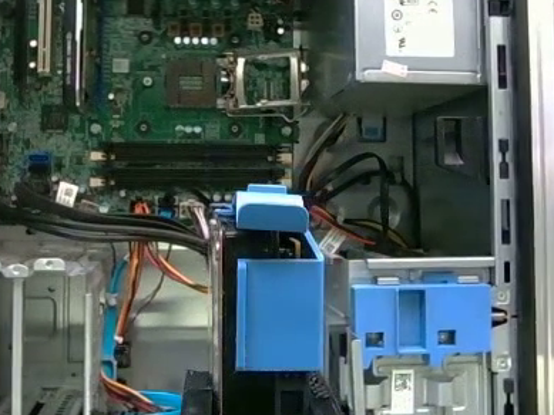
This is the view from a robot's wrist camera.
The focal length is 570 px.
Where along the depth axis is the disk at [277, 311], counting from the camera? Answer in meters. 0.134 m
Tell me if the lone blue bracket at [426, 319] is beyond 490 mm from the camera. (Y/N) N
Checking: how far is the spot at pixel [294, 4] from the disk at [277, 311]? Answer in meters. 0.388 m
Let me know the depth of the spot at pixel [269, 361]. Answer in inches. 5.3 in
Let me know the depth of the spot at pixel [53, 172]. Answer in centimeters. 43.6 cm
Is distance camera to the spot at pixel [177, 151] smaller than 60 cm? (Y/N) Y
